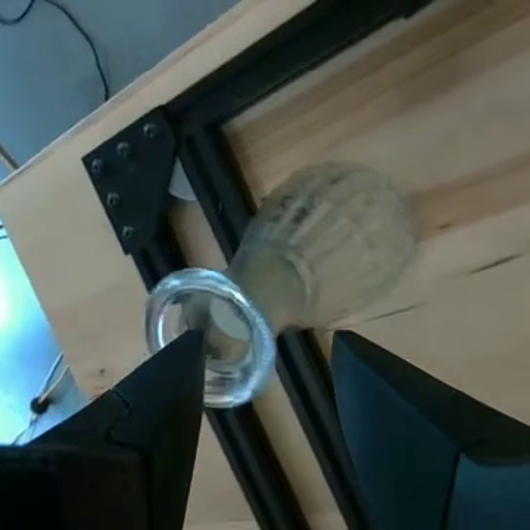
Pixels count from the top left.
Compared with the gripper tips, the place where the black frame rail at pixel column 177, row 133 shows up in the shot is higher.
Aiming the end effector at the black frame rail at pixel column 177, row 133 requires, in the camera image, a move up.
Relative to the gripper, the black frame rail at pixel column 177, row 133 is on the left.
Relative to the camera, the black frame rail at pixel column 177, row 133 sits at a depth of 9.4 inches.
